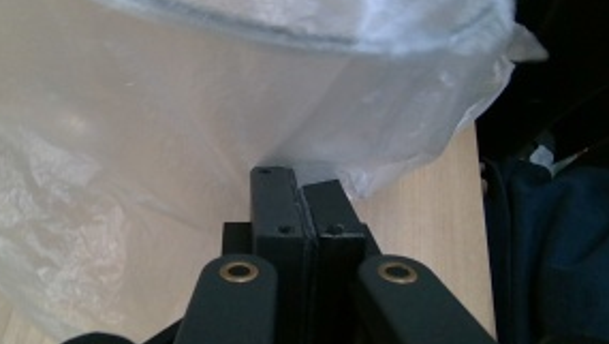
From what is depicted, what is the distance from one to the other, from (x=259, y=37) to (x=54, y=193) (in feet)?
0.33

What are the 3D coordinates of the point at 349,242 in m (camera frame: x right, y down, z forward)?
(0.008, 0.012, 0.083)

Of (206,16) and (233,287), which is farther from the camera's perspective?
(206,16)

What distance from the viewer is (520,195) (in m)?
0.35

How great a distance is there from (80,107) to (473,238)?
249 mm

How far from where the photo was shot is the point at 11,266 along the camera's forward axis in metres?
0.17

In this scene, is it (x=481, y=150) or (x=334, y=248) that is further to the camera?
(x=481, y=150)

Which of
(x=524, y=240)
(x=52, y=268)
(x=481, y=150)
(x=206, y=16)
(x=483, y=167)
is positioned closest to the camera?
(x=206, y=16)

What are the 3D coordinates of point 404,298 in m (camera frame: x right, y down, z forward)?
(0.014, 0.018, 0.069)

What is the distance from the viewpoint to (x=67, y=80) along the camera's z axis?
156mm

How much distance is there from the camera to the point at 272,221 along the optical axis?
87 millimetres

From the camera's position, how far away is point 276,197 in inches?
3.81

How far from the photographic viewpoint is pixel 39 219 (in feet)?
0.55

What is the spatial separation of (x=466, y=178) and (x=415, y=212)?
0.07 m

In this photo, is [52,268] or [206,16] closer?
[206,16]

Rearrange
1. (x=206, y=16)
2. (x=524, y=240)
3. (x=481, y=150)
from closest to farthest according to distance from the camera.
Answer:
1. (x=206, y=16)
2. (x=524, y=240)
3. (x=481, y=150)

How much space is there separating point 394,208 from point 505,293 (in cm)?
7.9

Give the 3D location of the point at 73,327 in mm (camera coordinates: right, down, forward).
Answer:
(-89, 60, 169)

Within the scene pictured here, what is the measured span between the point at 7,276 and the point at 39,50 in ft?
0.28

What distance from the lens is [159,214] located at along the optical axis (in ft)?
0.59

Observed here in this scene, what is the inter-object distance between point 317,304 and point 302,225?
0.048 feet

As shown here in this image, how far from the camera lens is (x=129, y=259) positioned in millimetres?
179

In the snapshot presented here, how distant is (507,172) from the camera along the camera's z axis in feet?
1.27
